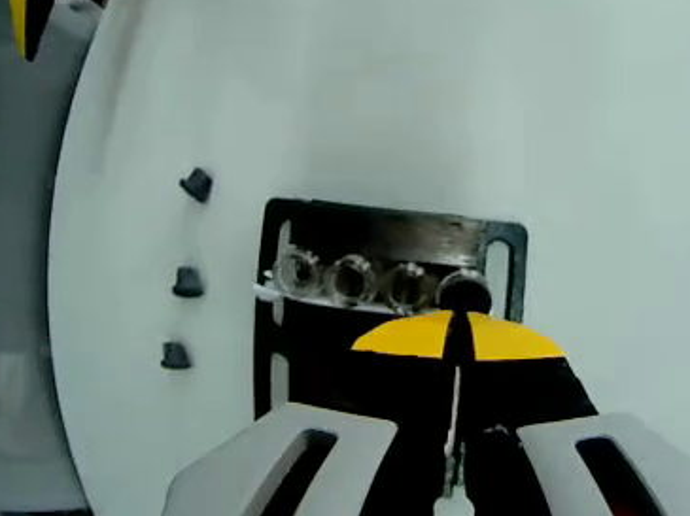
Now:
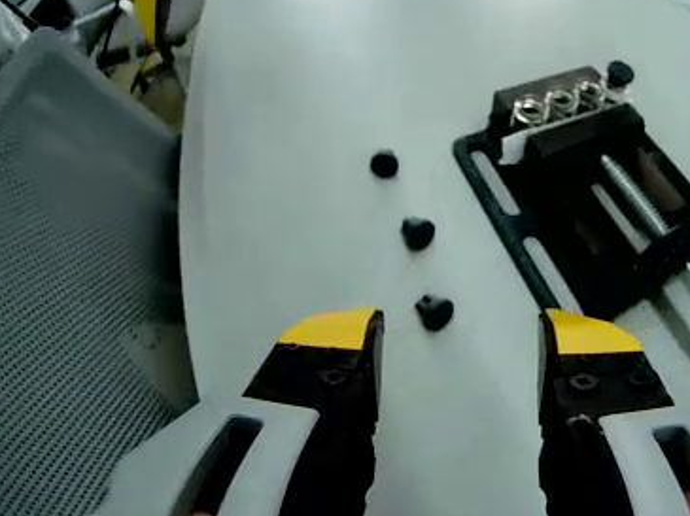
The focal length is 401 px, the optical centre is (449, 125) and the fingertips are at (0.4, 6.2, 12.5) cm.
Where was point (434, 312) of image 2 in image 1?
[172, 356]
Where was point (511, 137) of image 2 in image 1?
[271, 286]
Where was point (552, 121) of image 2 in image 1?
[321, 296]
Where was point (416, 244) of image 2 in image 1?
[185, 294]
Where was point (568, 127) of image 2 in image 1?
[330, 311]
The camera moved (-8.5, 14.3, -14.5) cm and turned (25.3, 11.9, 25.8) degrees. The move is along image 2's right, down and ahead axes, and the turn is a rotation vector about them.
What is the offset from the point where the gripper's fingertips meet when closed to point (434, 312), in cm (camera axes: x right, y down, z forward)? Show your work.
In image 1: (172, 356)
Lens distortion: too large to triangulate
Depth by eye ≈ 18.4 cm
Right of the camera ≈ -0.7 cm
Down from the camera ≈ 9.3 cm
From the fingertips = (right, down, depth) − fingertips = (-0.7, 9.3, 18.4) − (0.4, 6.2, 12.5) = (-1.1, 3.1, 5.9) cm
Between the fingers? no
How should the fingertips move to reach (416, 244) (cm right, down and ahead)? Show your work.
In image 1: (185, 294)
Lens distortion: too large to triangulate
Depth by eye ≈ 21.7 cm
Right of the camera ≈ -1.8 cm
Down from the camera ≈ 6.7 cm
From the fingertips = (right, down, depth) − fingertips = (-1.8, 6.7, 21.7) − (0.4, 6.2, 12.5) = (-2.2, 0.5, 9.2) cm
Between the fingers? no
